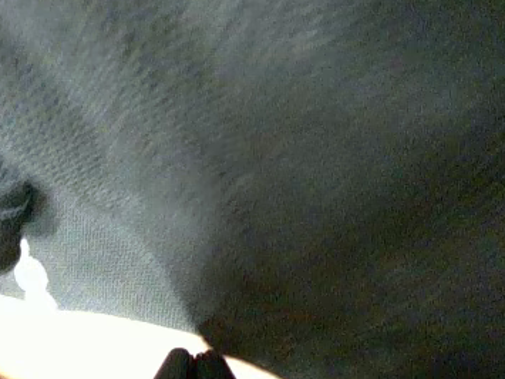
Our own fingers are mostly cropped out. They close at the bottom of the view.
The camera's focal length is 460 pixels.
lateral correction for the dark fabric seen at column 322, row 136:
right
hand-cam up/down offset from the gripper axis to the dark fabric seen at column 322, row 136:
up: 0.053 m
